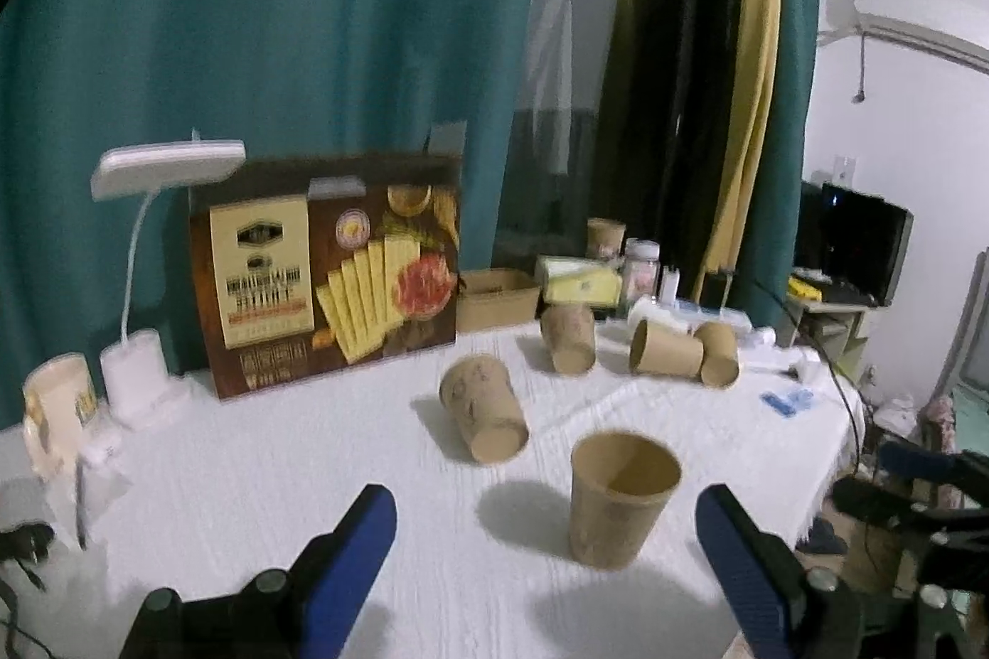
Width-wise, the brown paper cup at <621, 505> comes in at 0.063 metres.
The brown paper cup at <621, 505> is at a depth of 0.254 metres.
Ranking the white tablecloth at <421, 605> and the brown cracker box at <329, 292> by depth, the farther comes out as the brown cracker box.
